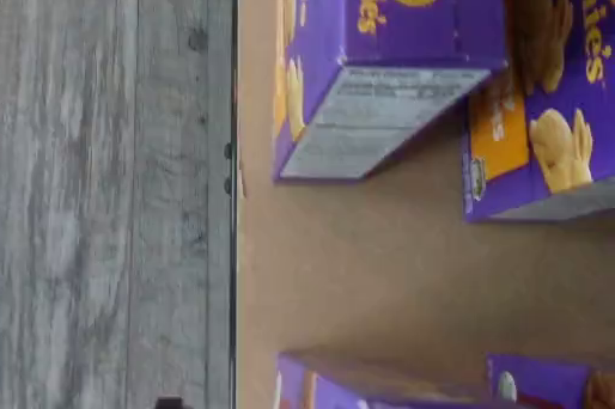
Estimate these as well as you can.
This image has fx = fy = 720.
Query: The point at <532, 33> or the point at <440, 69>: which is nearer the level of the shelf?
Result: The point at <532, 33>
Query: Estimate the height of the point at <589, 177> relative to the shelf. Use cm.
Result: Approx. 12.5 centimeters
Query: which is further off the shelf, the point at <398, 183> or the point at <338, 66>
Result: The point at <338, 66>
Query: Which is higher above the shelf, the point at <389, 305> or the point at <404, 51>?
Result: The point at <404, 51>
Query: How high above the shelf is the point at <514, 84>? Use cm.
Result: Approx. 7.6 centimeters
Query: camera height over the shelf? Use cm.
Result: Approx. 38.3 centimeters
